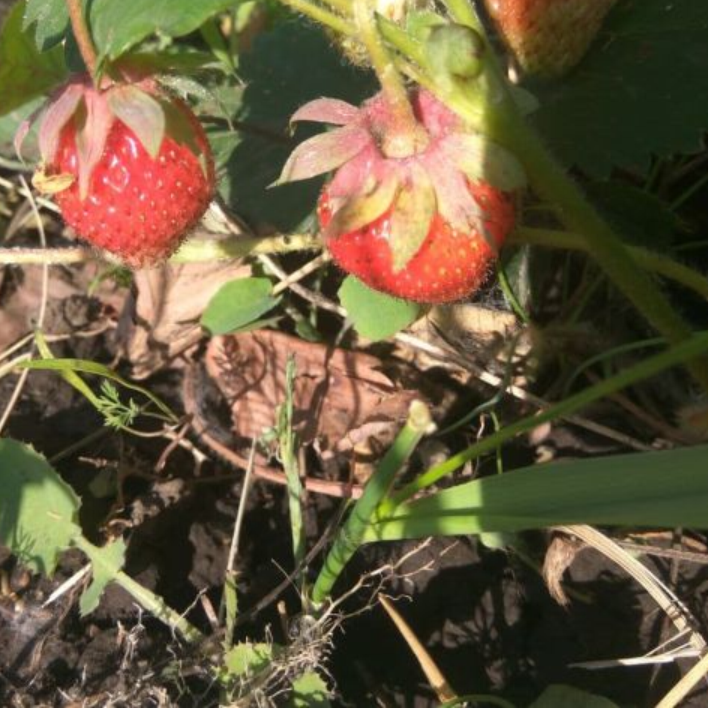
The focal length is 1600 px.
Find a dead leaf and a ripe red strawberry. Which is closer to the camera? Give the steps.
Dead leaf: pixel (318, 390), depth ≈ 31.6 cm
Ripe red strawberry: pixel (410, 198), depth ≈ 24.9 cm
Comparison: 24.9 < 31.6
Closer to the camera: ripe red strawberry
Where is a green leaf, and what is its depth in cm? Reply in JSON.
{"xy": [269, 116], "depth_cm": 32.2}
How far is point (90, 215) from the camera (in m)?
0.265
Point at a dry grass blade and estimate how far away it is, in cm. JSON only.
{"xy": [657, 596], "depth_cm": 27.2}
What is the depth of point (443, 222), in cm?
24.9
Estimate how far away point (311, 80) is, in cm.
32.1
